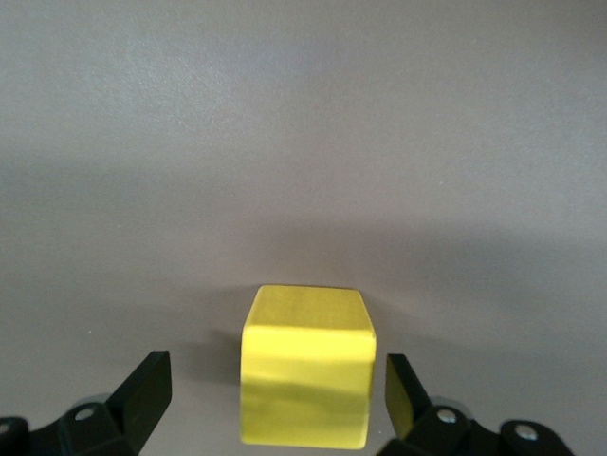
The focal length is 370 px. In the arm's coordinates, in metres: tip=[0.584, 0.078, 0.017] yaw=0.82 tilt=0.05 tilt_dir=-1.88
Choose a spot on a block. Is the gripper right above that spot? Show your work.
Block: pixel (305, 381)
Where the gripper would land: (281, 363)
Offset right in the picture ~ 0.012 m
Offset up in the picture ~ 0.007 m, after correcting for the viewing angle (in raw pixels, the point is below the landing spot)
Picture right, in the arm's axes = (cos(yaw), sin(yaw)) = (cos(0.82), sin(0.82)) = (0.682, 0.731)
Picture up, in the arm's axes = (-sin(yaw), cos(yaw)) = (-0.731, 0.682)
Move = offset right * picture right + offset up * picture up = 0.012 * (0.682, 0.731) + 0.007 * (-0.731, 0.682) = (0.003, 0.014) m
Target = tip + move = (0.584, 0.078) + (0.003, 0.014) = (0.587, 0.092) m
Length of the move = sqrt(0.003**2 + 0.014**2) = 0.014 m
Lined up (within 0.02 m)? 0.014 < 0.02, so yes
